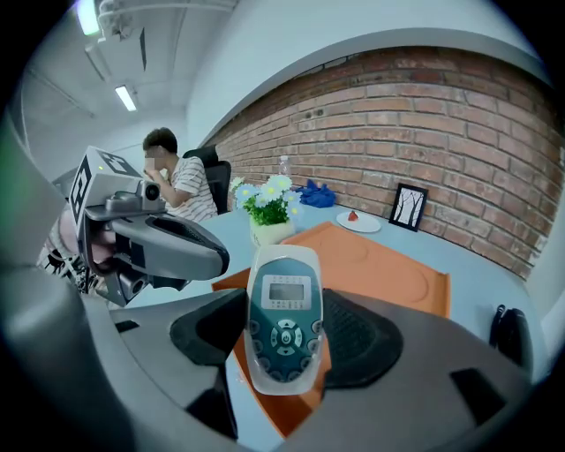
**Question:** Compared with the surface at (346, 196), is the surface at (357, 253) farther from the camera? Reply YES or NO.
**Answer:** NO.

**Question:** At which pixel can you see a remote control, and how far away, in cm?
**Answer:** (282, 323), 6.2 centimetres

